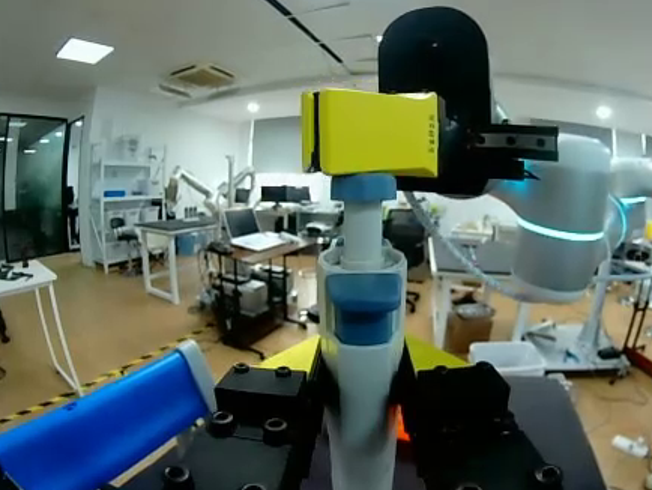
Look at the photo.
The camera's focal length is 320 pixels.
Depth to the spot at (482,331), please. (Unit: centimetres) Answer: Estimated at 207.3 centimetres.
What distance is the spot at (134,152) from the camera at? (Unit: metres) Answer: Roughly 3.894 metres from the viewpoint.
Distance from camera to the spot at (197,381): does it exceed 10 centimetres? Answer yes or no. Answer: Yes.
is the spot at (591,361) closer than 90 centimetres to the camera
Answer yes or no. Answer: No.
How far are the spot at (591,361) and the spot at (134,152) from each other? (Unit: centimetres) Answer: The distance is about 560.3 centimetres.
